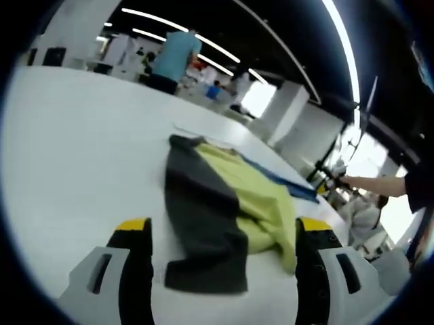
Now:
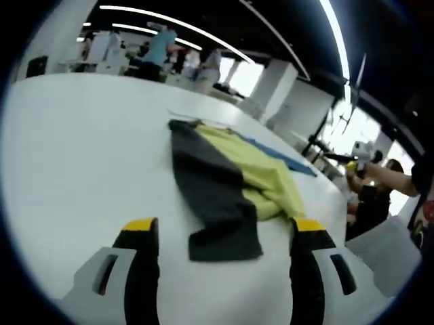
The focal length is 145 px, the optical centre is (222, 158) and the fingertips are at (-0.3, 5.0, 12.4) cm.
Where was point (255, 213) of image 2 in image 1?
[247, 245]
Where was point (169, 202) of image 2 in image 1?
[156, 224]
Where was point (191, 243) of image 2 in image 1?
[172, 272]
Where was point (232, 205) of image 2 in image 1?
[221, 235]
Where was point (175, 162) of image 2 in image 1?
[168, 181]
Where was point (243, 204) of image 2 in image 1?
[235, 234]
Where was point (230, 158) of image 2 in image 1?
[228, 183]
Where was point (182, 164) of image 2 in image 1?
[176, 185]
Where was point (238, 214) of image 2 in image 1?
[226, 246]
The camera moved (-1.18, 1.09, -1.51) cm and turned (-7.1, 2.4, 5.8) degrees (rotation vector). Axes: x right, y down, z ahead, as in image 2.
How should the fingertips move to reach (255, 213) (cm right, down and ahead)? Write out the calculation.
Match in image 1: (247, 245)
Lens distortion: too large to triangulate
Estimated depth ≈ 18.3 cm
Right of the camera ≈ 4.5 cm
Down from the camera ≈ 7.5 cm
From the fingertips = (right, down, depth) - fingertips = (4.5, 7.5, 18.3) - (-0.3, 5.0, 12.4) = (4.8, 2.5, 5.9) cm
Would the fingertips close on that exact spot? no
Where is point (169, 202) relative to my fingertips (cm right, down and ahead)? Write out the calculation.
Match in image 1: (156, 224)
Lens distortion: too large to triangulate
Estimated depth ≈ 15.7 cm
Right of the camera ≈ -6.2 cm
Down from the camera ≈ 5.2 cm
From the fingertips = (right, down, depth) - fingertips = (-6.2, 5.2, 15.7) - (-0.3, 5.0, 12.4) = (-5.9, 0.2, 3.3) cm
Would the fingertips close on that exact spot? no
